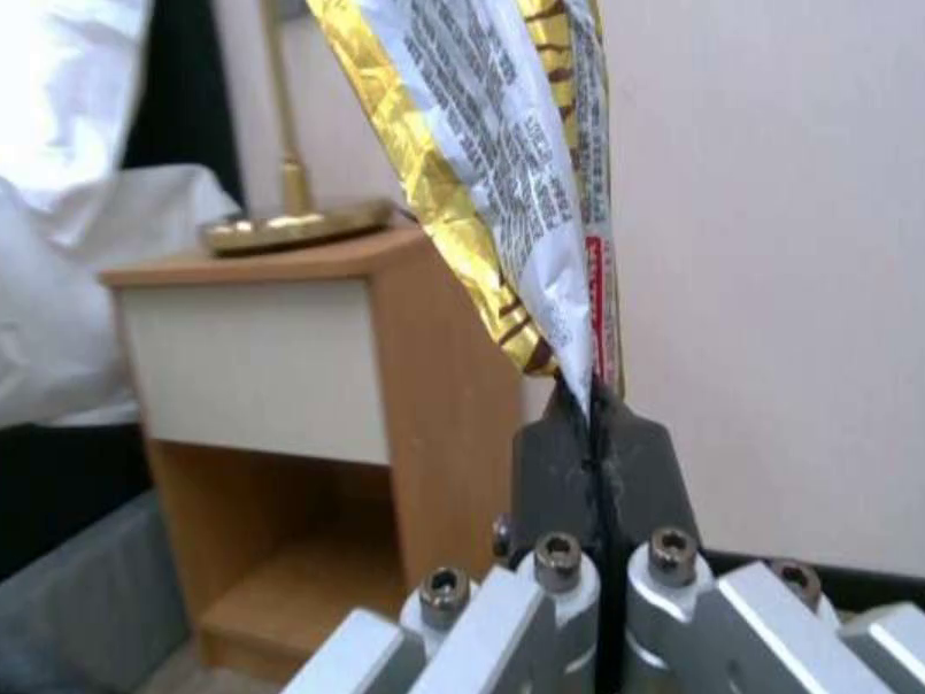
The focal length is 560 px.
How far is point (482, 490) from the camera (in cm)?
74.9
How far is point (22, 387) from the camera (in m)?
0.604
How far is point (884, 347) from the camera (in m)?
0.678
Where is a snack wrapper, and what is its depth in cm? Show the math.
Pixel: (444, 70)
Edges: (419, 220), (567, 146)
Span in pixels = √((567 - 419)² + (220 - 146)²) = 165 px
Physical span ≈ 3.6 cm
Distance = focal length × physical span / span in pixels = 560 × 3.6 / 165 = 12.2 cm
